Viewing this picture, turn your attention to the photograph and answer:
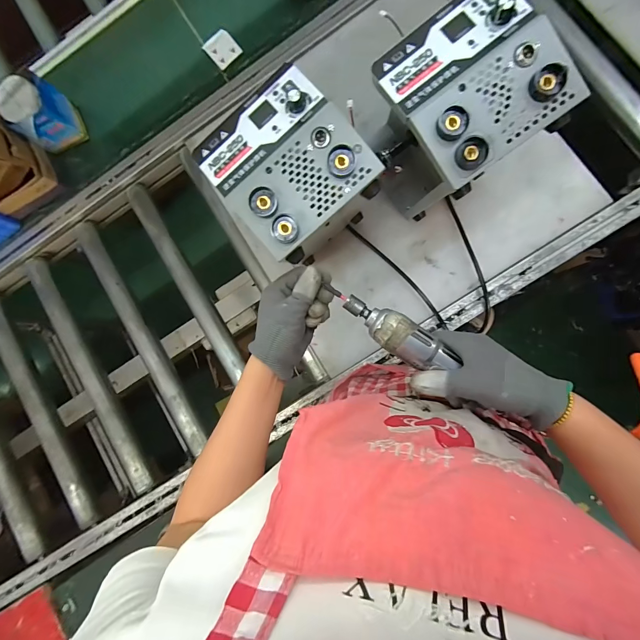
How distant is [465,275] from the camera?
23.70 inches

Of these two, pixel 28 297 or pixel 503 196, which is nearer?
pixel 503 196

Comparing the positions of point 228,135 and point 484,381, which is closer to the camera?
point 484,381

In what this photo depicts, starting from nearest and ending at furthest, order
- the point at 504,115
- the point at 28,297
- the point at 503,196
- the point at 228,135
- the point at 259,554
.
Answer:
the point at 259,554
the point at 504,115
the point at 228,135
the point at 503,196
the point at 28,297

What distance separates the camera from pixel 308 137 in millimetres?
355

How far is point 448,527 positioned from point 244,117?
42.4cm

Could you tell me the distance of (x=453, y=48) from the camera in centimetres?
33.9

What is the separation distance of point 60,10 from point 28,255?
0.925 metres

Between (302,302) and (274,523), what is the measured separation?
21.8 cm

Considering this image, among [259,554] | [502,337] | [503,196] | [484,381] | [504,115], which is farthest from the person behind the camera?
[502,337]

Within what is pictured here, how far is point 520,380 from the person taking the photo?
0.297m

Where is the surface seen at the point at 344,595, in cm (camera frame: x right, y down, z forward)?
(1.3, 14.1, 16.7)

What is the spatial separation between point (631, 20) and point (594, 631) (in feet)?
3.001

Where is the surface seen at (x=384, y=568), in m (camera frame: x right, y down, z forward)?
(0.035, 0.133, 0.174)

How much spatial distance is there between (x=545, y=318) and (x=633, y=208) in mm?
740

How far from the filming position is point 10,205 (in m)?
0.690

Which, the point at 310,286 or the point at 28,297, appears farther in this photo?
the point at 28,297

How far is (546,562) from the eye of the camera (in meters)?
0.172

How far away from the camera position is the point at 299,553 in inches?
7.24

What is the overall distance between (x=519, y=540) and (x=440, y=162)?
337mm

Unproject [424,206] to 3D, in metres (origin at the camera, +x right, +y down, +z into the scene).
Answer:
(0.190, -0.206, 0.592)

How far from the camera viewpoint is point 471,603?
165 millimetres

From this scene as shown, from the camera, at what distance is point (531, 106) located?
33.2 centimetres
